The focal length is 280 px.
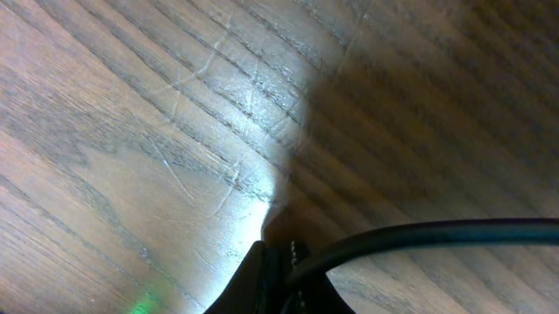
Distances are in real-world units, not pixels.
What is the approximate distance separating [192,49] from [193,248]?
0.07 metres

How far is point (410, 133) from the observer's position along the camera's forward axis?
0.07 meters

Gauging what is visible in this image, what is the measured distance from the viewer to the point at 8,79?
0.09 m

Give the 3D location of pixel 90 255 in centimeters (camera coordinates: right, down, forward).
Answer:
(-8.6, 4.4, 12.5)

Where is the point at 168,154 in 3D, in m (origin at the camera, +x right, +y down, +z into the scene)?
(-0.037, -0.001, 0.091)

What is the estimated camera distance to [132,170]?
98 mm

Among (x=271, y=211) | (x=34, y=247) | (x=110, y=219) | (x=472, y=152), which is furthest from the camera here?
(x=34, y=247)

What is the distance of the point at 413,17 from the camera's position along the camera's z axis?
6.0 cm

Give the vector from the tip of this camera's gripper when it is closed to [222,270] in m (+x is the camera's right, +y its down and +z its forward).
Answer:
(-0.022, 0.010, 0.013)

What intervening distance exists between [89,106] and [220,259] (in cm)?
6.9

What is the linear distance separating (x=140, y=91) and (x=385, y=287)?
0.323 ft

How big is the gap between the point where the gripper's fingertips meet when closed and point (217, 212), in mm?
26

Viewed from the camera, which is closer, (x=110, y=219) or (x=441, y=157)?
(x=441, y=157)

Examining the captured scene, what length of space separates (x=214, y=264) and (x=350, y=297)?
5.1cm

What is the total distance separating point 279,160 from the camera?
0.08 meters

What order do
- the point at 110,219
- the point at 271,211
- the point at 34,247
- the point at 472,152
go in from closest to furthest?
the point at 472,152, the point at 271,211, the point at 110,219, the point at 34,247

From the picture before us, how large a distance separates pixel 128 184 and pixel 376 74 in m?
0.09

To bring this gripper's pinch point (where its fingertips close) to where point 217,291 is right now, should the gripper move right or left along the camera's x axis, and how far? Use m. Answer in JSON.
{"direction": "left", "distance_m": 0.025}

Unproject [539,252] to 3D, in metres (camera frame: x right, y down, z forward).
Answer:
(0.068, 0.025, 0.074)

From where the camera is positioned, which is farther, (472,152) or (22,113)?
(22,113)

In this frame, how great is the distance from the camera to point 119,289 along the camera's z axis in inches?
5.18

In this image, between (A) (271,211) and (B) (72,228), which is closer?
(A) (271,211)

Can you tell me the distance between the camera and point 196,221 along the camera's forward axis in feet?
0.33

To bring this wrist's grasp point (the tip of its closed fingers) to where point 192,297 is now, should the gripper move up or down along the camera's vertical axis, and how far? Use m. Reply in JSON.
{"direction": "down", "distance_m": 0.026}

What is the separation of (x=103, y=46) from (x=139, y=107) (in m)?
0.02

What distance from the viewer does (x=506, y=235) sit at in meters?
0.07

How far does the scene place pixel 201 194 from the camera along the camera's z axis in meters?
0.10
